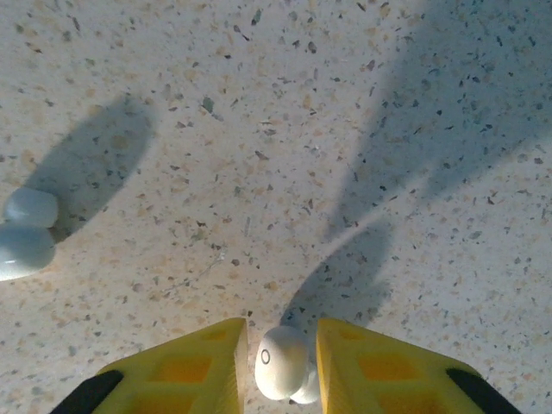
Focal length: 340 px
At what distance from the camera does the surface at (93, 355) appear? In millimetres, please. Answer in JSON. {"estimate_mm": 101}
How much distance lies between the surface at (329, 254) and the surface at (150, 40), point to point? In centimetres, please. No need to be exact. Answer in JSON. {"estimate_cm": 8}
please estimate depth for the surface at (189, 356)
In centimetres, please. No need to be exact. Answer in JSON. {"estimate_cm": 7}
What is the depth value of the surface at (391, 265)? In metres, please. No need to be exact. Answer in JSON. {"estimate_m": 0.11}
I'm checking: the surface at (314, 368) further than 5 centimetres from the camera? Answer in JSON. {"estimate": true}
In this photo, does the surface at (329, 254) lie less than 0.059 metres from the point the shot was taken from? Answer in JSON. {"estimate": false}
